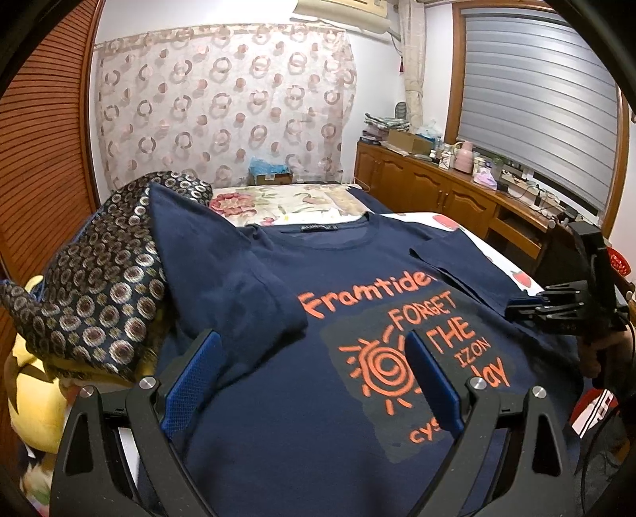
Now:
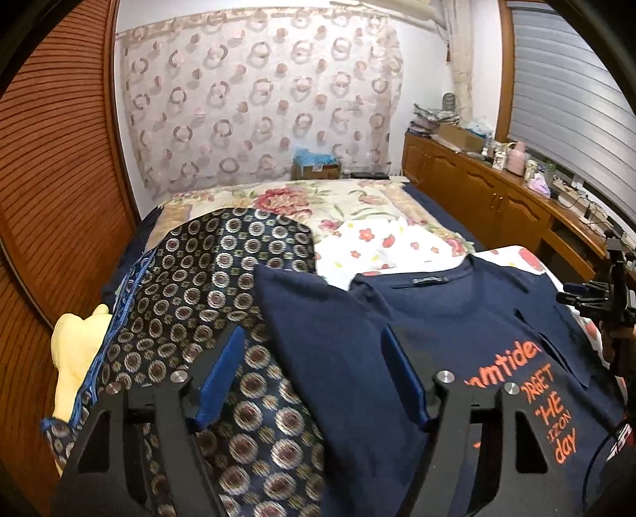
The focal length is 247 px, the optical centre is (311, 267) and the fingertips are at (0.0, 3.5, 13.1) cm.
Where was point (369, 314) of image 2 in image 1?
[253, 247]
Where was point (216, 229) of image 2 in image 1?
[144, 184]
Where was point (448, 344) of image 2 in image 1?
[325, 268]
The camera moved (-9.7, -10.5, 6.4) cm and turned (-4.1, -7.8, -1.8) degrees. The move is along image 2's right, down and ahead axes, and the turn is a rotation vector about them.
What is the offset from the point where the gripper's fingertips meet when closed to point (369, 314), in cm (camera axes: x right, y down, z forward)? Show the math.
Match in image 1: (253, 247)
Lens distortion: small
Without the rotation = (253, 247) rotated by (4.1, 7.8, 1.8) degrees = (288, 228)
Parallax in y = 228 - 314 = -86 px
Pixels from centre = 228 - 267 = -39 px
Depth = (focal length * move down - pixels from centre * move ahead) / parallax = (247 * (-10.5) - (-39) * 6.4) / (-86) = (-2593.5 - (-249.6)) / (-86) = -2343.9 / (-86) = 27.3 cm
Right of the camera ≈ 6.6 cm
Down from the camera ≈ 5.4 cm
From the fingertips = (right, down, depth) - fingertips = (6.6, 5.4, 27.3) - (0.0, 3.5, 13.1) = (6.6, 1.9, 14.2) cm
Between the fingers? no
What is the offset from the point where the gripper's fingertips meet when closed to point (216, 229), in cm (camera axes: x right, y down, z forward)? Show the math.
Match in image 1: (144, 184)
Lens distortion: too large to triangulate
Depth by eye ≈ 22.7 cm
Right of the camera ≈ -9.4 cm
Down from the camera ≈ -3.7 cm
From the fingertips = (right, down, depth) - fingertips = (-9.4, -3.7, 22.7) - (0.0, 3.5, 13.1) = (-9.4, -7.2, 9.6) cm
Between the fingers? no
